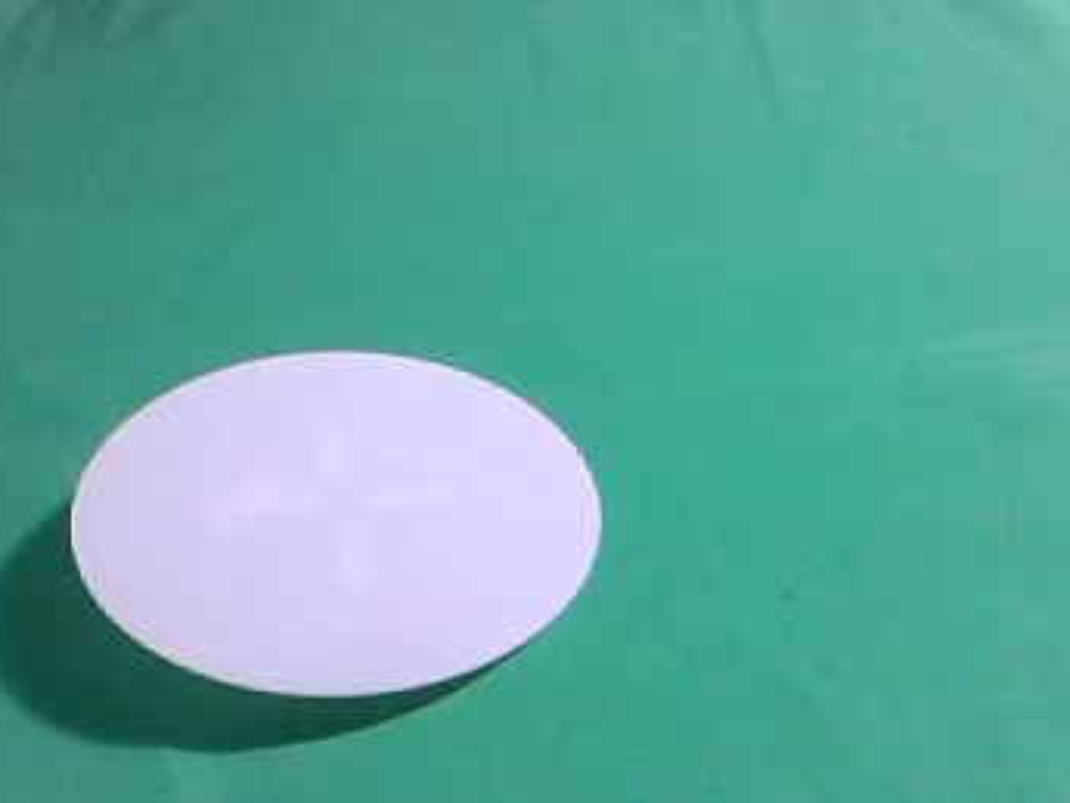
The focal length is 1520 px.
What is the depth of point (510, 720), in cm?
30.1
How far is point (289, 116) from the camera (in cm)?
52.4
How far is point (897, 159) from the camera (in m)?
0.479
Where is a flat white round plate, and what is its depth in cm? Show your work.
Location: (336, 522)
Endpoints: (72, 523), (600, 523)
Size in pixels = 600 - 72 = 528 px
Real size: about 11.7 cm
Distance from the camera = focal length * real size / size in pixels = 1520 * 11.7 / 528 = 33.7 cm
